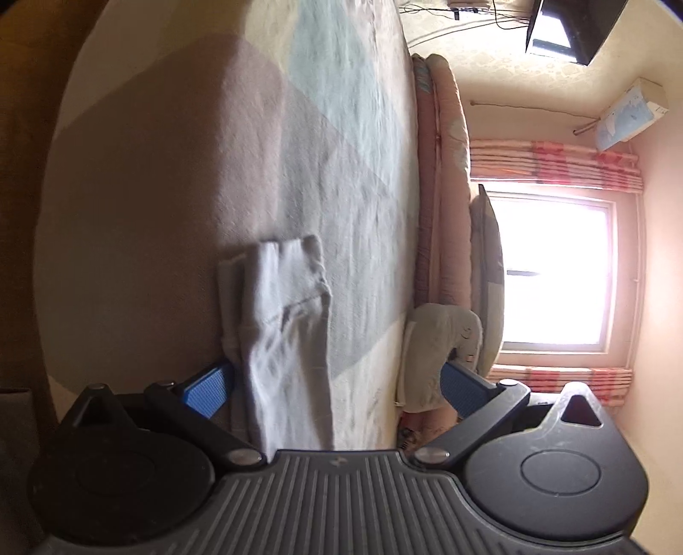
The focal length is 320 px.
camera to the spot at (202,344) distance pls 0.131 metres
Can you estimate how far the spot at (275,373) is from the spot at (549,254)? 2.988 metres
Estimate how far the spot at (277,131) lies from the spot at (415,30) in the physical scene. 1.836 metres
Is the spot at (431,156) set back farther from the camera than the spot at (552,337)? No
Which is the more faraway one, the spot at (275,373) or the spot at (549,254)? The spot at (549,254)
